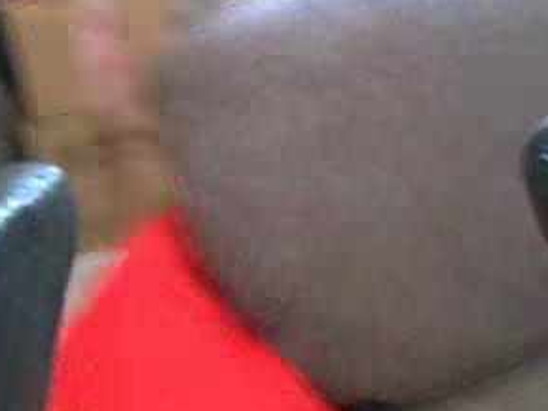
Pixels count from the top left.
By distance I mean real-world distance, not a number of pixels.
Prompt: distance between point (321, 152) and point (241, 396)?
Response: Approximately 11.5 cm

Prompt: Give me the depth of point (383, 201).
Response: Approximately 34.1 cm

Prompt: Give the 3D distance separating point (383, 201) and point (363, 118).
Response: Approximately 4.2 cm

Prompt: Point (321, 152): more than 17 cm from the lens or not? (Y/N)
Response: Y

